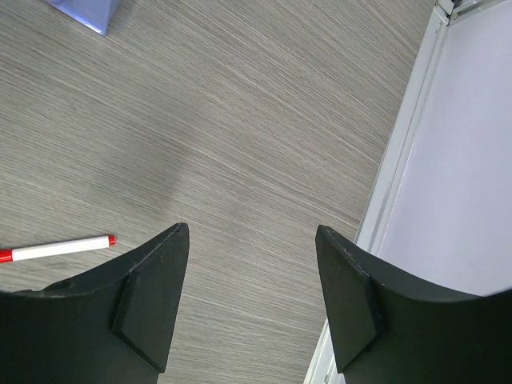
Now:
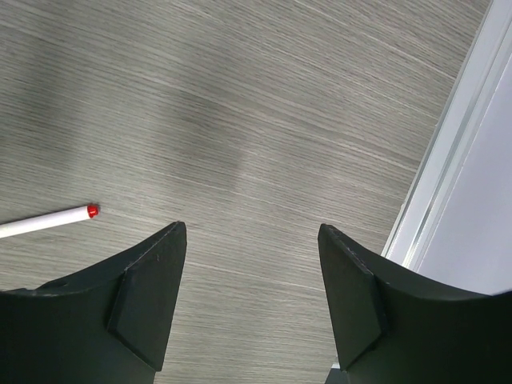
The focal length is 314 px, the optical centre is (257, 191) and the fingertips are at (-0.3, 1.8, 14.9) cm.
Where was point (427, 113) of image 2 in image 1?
[363, 185]
